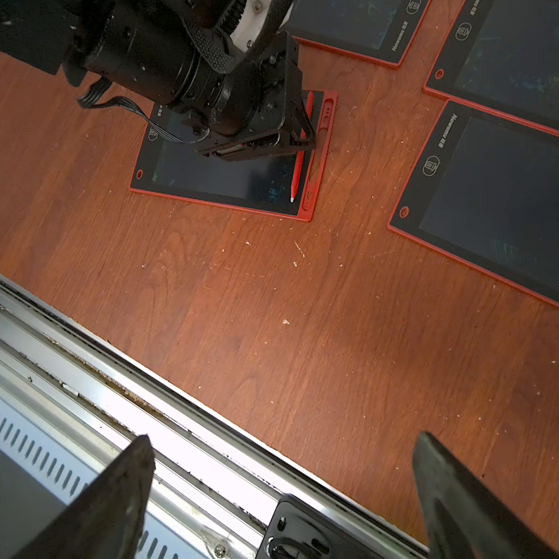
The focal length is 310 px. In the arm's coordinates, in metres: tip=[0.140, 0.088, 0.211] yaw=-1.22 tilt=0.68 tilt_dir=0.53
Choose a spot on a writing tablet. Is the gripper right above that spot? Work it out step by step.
Writing tablet: at (370, 30)
Spot straight below the gripper: (321, 382)
Gap right in the image ≈ 0.059 m
Gap up in the image ≈ 0.347 m
Image right, in the arm's axes = (cos(yaw), sin(yaw)) = (cos(-1.22), sin(-1.22)) = (0.344, -0.939)
Image up, in the arm's axes = (-sin(yaw), cos(yaw)) = (0.939, 0.344)
Move = gap right * image right + gap up * image up = 0.059 * (0.344, -0.939) + 0.347 * (0.939, 0.344) = (0.346, 0.064) m
New position = tip + move = (0.140, 0.088) + (0.346, 0.064) = (0.486, 0.152) m
Length of the move = sqrt(0.346^2 + 0.064^2) = 0.352 m
Lined up (within 0.02 m)? 0.352 >= 0.02, so no
